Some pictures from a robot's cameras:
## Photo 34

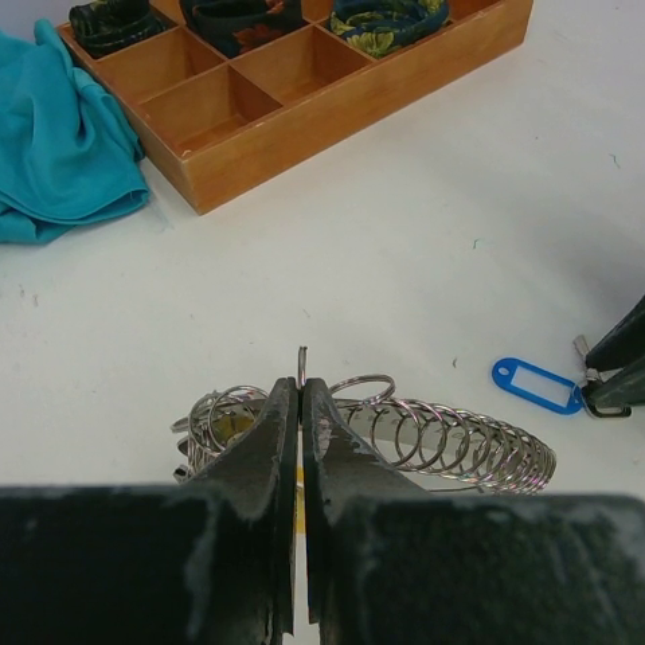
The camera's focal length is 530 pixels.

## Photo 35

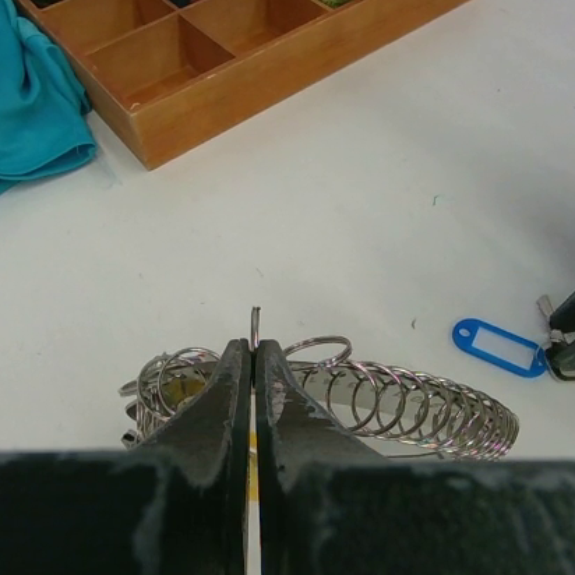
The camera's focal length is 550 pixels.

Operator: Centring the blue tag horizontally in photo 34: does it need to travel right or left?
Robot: Left.
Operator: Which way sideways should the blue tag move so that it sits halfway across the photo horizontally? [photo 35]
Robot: Left.
